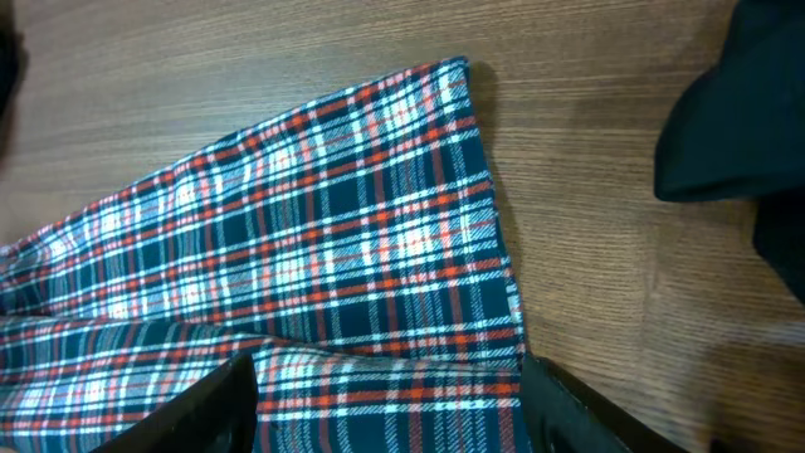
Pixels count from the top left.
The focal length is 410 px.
Robot, is the plaid garment near 308,237 under 5in from your finger tips? Answer in JSON. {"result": false}
How far would my fingertips travel in a straight line to get to the black garment near 731,146? Give it in inches. Answer in JSON. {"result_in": 4.6}
